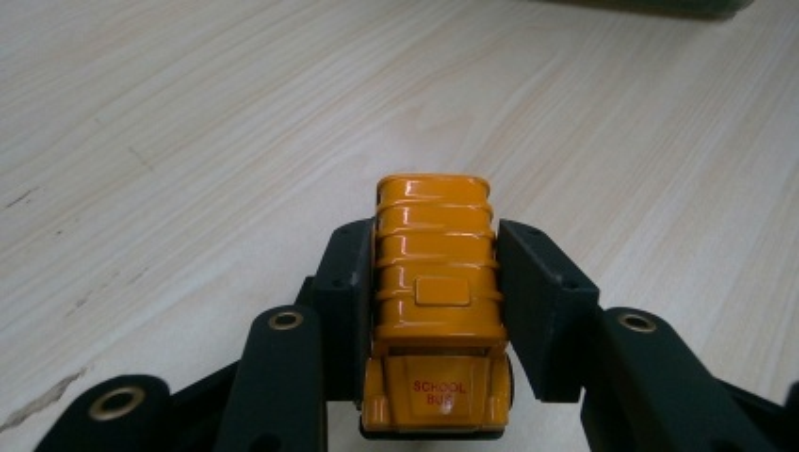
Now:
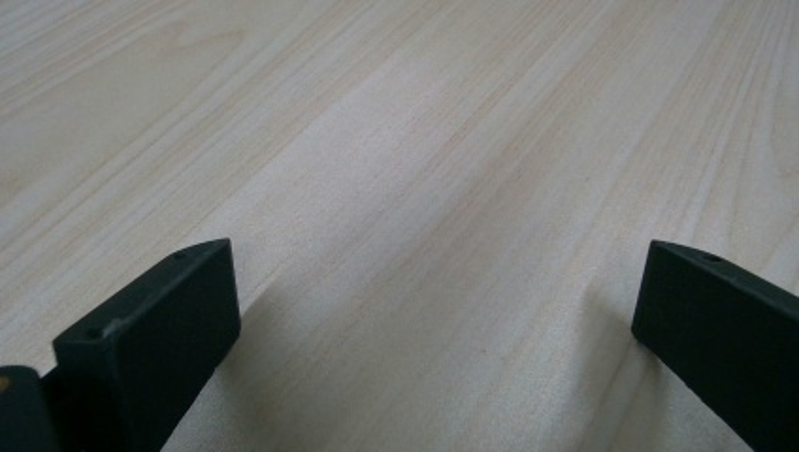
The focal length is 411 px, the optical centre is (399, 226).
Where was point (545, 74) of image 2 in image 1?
[652, 226]
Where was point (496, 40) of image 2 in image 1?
[612, 191]
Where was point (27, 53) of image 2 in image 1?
[248, 174]
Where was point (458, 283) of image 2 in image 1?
hidden
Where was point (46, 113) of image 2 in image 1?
[272, 231]
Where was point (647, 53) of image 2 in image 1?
[730, 213]
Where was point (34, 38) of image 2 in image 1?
[252, 160]
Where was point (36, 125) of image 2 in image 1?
[267, 241]
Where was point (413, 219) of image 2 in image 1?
hidden
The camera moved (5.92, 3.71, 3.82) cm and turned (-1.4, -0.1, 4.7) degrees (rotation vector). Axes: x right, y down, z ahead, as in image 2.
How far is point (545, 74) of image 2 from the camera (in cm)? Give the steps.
Same point in image 1: (652, 226)
Lens distortion: small
Without the rotation = (652, 226) rotated by (1.4, 0.1, -4.7) degrees = (652, 195)
Disparity in y = 195 − 74 = 121 px
Pixels from centre = 195 − 226 = -31 px
Depth = (focal length × move down − pixels from centre × move ahead) ÷ disparity = (411 × 3.71 − (-31) × 3.82) ÷ 121 = (1524.81 − (-118.42)) ÷ 121 = 1643.23 ÷ 121 = 13.6 cm
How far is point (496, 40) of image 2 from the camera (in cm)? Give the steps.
Same point in image 1: (612, 191)
Lens distortion: small
Without the rotation = (612, 191) rotated by (1.4, 0.1, -4.7) degrees = (610, 163)
Disparity in y = 163 − 40 = 123 px
Pixels from centre = 163 − 226 = -63 px
Depth = (focal length × move down − pixels from centre × move ahead) ÷ disparity = (411 × 3.71 − (-63) × 3.82) ÷ 123 = (1524.81 − (-240.66)) ÷ 123 = 1765.47 ÷ 123 = 14.4 cm
